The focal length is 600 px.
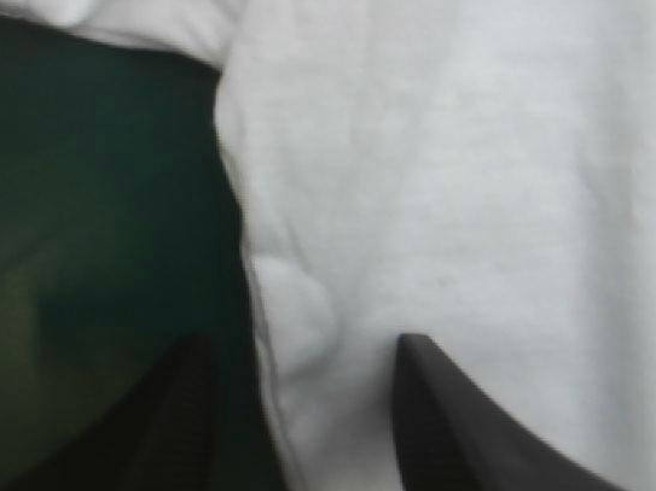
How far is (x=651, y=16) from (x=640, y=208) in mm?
36

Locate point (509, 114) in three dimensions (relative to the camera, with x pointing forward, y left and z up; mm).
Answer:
(118, -35, 26)

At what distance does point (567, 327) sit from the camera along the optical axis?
12.6 centimetres

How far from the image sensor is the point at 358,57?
0.11 m

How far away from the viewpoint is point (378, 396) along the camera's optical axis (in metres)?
0.12

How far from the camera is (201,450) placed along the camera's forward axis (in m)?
0.11

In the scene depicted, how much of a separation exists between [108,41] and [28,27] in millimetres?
14

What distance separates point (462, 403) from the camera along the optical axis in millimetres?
91

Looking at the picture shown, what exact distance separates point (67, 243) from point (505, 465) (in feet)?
0.28

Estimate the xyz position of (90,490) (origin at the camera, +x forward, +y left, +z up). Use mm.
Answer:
(67, 27, -27)

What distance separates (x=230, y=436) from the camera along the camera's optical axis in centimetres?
12.4

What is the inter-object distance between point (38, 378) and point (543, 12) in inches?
4.79

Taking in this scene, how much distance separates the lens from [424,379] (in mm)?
98

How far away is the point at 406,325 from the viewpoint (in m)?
0.12

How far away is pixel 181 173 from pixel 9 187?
0.106ft

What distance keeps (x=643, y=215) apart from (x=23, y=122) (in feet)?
0.39

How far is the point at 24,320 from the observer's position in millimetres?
116

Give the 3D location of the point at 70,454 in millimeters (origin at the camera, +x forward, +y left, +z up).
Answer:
(76, 32, -26)
